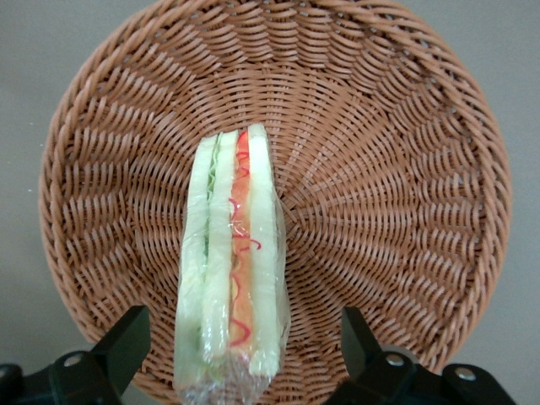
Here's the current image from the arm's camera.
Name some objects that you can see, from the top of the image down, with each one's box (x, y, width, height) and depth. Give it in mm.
1. brown wicker basket: [40, 0, 470, 404], 238 mm
2. wrapped sandwich: [175, 124, 115, 280], 149 mm

